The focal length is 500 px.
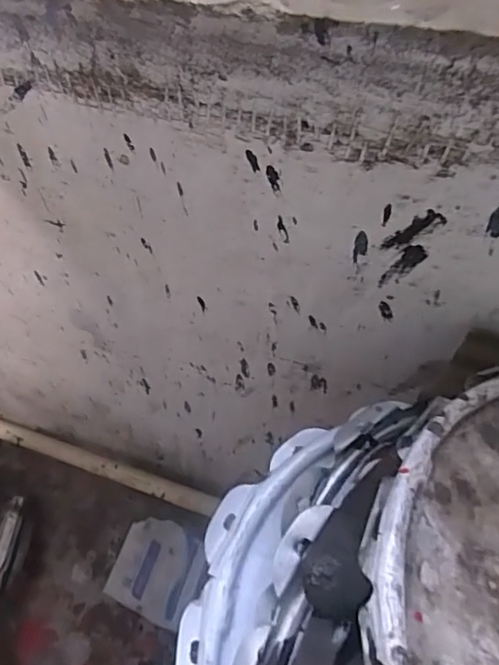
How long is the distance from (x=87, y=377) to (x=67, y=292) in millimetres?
232

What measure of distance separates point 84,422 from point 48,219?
0.569m

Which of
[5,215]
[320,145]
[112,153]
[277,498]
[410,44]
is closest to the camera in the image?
[410,44]

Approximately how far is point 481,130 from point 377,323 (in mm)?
175

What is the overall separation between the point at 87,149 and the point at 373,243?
185 millimetres

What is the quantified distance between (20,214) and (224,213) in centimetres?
18.0

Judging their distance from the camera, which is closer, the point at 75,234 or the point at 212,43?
the point at 212,43

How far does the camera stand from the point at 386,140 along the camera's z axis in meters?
0.250

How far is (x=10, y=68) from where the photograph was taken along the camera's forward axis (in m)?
0.245

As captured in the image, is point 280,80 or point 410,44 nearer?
point 410,44

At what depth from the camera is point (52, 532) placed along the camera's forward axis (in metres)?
0.952

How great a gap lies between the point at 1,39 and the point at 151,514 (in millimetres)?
899

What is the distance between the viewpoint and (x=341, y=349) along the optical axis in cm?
43.5

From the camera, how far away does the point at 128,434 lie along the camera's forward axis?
0.863 meters

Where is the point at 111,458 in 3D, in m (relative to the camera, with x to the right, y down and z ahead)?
(-0.259, 0.211, 0.945)

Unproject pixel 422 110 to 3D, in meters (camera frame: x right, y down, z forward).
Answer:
(0.075, -0.102, 0.231)

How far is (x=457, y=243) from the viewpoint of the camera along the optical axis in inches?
11.94

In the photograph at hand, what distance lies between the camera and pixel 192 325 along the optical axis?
469mm

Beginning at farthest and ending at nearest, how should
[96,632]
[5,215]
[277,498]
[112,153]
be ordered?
[96,632] > [5,215] > [277,498] > [112,153]

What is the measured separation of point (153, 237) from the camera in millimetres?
364

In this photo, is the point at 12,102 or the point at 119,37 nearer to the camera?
the point at 119,37

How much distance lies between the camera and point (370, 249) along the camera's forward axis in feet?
1.056

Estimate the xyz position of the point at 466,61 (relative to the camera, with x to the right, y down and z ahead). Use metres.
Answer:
(0.085, -0.111, 0.206)
